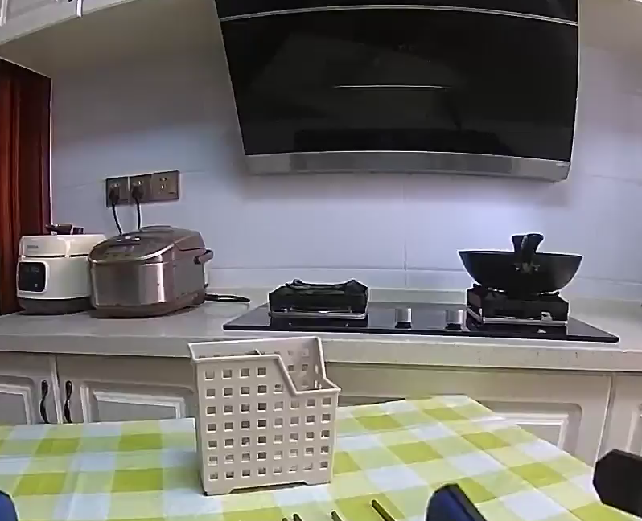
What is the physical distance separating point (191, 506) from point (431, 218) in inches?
44.47

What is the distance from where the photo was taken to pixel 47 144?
150.5 centimetres

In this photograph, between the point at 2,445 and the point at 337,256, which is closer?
the point at 2,445

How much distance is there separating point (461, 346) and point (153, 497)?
55.7 cm

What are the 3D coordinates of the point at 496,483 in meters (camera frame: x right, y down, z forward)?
(0.207, 0.235, 0.492)

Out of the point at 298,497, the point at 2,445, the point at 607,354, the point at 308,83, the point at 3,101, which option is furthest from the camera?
the point at 3,101

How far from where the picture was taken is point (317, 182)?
143.2 centimetres

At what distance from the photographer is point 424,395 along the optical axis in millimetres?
835

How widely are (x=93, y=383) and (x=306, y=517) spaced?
667mm

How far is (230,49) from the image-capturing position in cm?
117.2

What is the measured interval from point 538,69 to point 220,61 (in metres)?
0.92

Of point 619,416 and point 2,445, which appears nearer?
point 2,445

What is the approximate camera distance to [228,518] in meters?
0.41

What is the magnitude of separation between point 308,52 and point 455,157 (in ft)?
1.52

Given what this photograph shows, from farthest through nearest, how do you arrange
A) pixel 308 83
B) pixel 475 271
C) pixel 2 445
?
pixel 308 83, pixel 475 271, pixel 2 445

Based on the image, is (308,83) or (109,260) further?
(308,83)

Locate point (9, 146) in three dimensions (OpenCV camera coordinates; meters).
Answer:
(-1.022, -0.436, 1.423)

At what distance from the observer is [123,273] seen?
109.2cm

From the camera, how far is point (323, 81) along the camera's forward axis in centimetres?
120.8

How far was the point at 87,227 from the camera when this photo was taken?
1516mm

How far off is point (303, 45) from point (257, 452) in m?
1.01

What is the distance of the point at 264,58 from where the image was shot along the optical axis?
1184 millimetres

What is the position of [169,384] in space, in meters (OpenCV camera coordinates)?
(-0.286, 0.234, 0.890)
